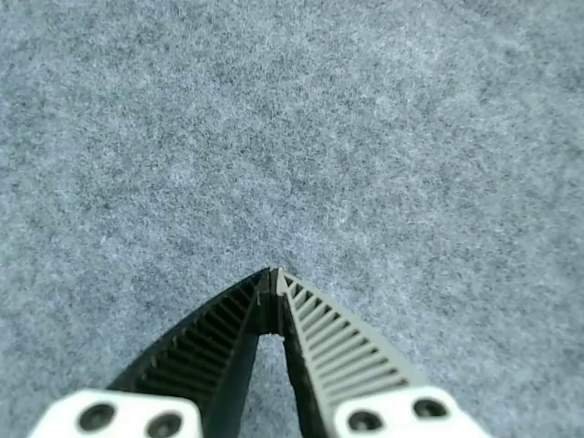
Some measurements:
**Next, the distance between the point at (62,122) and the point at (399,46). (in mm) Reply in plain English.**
It's about 116mm.

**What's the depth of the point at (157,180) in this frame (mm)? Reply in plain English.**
Approximately 136mm.

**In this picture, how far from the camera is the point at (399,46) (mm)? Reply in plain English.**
Somewhere near 140mm.

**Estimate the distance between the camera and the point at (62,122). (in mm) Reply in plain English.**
The camera is 140mm from the point at (62,122).

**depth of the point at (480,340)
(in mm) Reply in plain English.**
Roughly 129mm.

